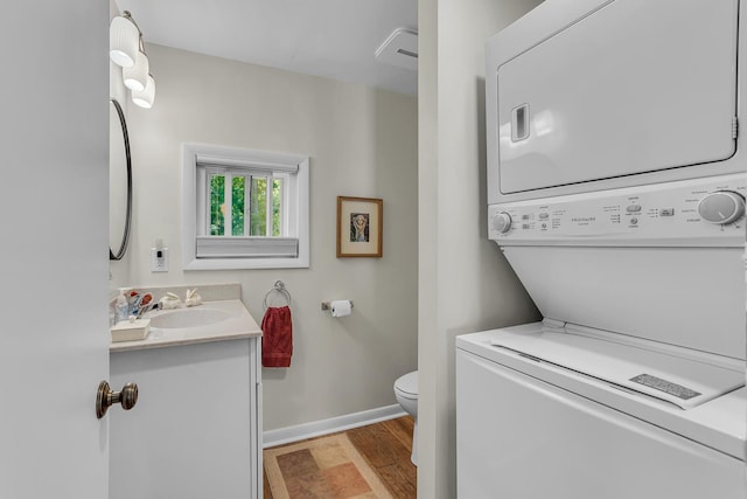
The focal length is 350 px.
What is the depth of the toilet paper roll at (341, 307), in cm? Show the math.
Edge pixels: (329, 308), (352, 308)
Physical size ≈ 15.1 cm
Apparent size = 352 − 329 = 23 px
Depth = focal length × physical size / apparent size = 350 × 15.1 / 23 = 229.8 cm
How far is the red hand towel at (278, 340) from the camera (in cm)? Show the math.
Edge pixels: (276, 306), (277, 367)
Physical size ≈ 38.4 cm
Apparent size = √((277 − 276)² + (367 − 306)²) = 61 px
Depth = focal length × physical size / apparent size = 350 × 38.4 / 61 = 220.3 cm
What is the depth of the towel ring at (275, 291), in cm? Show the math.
Edge pixels: (277, 280), (277, 307)
Physical size ≈ 17.5 cm
Apparent size = 307 − 280 = 27 px
Depth = focal length × physical size / apparent size = 350 × 17.5 / 27 = 226.9 cm
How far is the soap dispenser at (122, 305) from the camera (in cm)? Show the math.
Edge pixels: (121, 288), (122, 320)
Physical size ≈ 14.5 cm
Apparent size = √((122 − 121)² + (320 − 288)²) = 32 px
Depth = focal length × physical size / apparent size = 350 × 14.5 / 32 = 158.6 cm
